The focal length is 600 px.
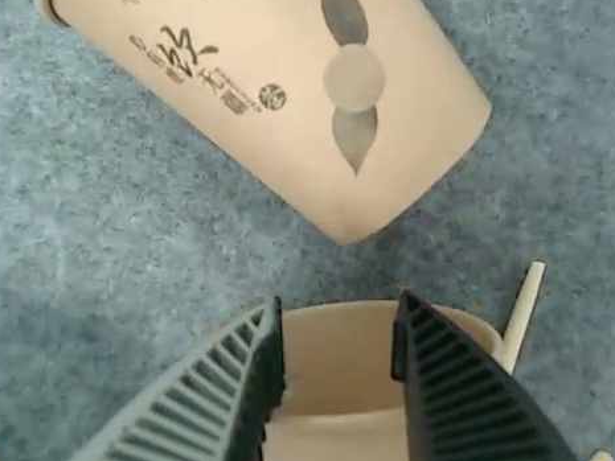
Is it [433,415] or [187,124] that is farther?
[187,124]

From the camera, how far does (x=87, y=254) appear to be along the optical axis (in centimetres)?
17.8

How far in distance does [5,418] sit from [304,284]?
94 mm

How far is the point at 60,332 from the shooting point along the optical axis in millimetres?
178

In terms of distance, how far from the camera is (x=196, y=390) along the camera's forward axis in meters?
0.10

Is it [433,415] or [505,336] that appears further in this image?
[505,336]

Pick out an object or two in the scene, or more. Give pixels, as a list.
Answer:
- paper cup (333, 439)
- tipped cup (281, 74)

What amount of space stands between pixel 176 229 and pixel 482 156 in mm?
96

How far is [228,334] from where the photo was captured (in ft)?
0.39

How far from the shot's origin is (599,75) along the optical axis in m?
0.19

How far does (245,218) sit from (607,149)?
11.7cm

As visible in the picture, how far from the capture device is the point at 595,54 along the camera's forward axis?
0.19 metres

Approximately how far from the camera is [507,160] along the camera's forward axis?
0.18 m

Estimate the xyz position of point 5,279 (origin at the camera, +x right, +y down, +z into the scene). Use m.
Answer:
(-0.086, 0.014, 0.177)

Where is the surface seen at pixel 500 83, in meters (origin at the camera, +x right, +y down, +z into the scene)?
(0.060, -0.046, 0.185)

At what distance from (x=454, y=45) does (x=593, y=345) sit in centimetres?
10.5

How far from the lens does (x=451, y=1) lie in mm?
185
